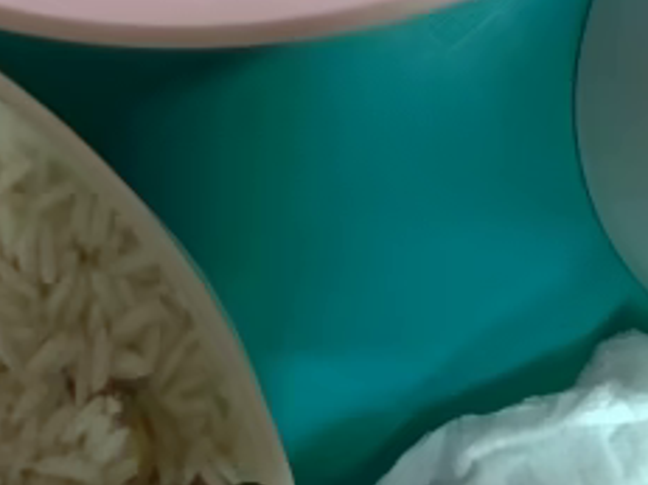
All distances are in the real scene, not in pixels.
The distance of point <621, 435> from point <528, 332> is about 0.018 m.
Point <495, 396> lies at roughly 0.125 m from the camera.
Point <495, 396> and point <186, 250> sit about 0.047 m from each other.
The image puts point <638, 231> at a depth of 0.109 m.
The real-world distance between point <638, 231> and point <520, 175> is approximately 0.017 m.
